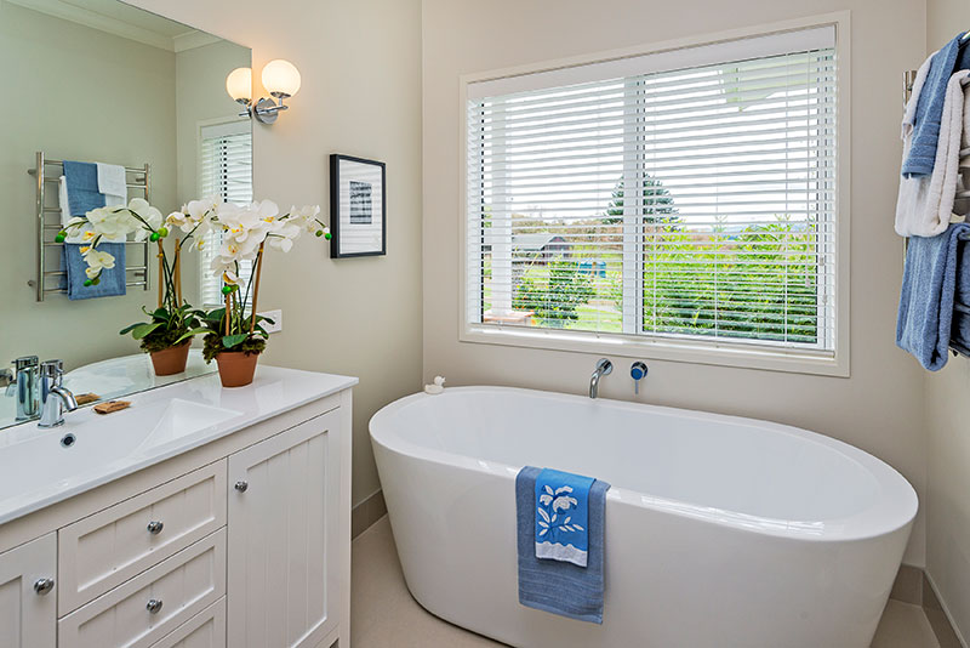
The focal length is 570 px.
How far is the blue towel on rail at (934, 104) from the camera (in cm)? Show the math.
Edges: (961, 33), (907, 177)
Actual size ≈ 41.7 cm
Apparent size = sqrt((961 - 907)^2 + (177 - 33)^2) = 154 px
Distance = focal length * actual size / apparent size = 570 * 41.7 / 154 = 154.3 cm
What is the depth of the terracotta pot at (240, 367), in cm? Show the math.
Edges: (216, 358), (258, 358)
Actual size ≈ 13.5 cm
Apparent size = 258 - 216 = 42 px
Distance = focal length * actual size / apparent size = 570 * 13.5 / 42 = 183.2 cm
